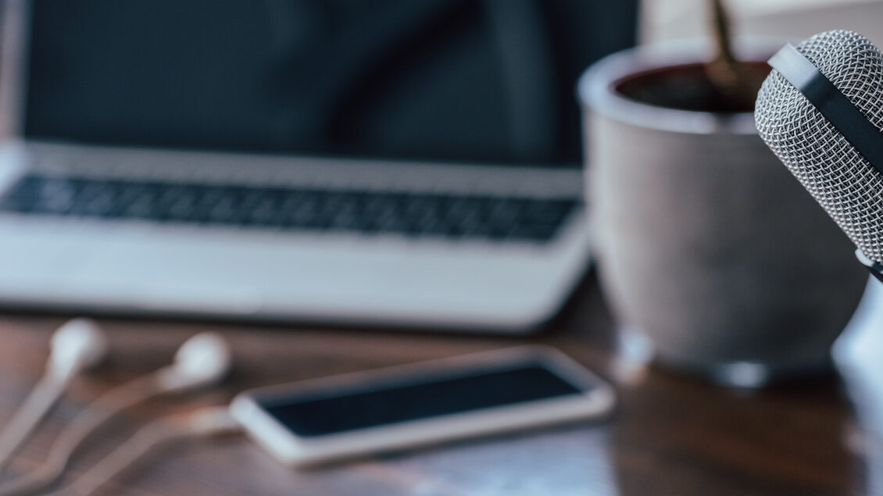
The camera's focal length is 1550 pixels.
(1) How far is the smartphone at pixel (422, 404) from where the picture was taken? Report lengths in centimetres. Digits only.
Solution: 57.5
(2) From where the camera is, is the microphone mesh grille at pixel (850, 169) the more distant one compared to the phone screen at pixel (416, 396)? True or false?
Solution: False.
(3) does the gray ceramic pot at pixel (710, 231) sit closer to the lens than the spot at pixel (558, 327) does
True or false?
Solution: True.
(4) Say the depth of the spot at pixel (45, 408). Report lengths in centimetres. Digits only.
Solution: 58.7
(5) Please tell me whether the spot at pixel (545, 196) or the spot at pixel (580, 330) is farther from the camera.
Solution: spot at pixel (545, 196)
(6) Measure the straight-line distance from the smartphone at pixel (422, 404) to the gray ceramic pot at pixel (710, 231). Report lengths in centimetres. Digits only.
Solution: 12.4
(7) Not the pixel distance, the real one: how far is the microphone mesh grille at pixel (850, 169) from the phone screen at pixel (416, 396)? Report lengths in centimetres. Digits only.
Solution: 22.0
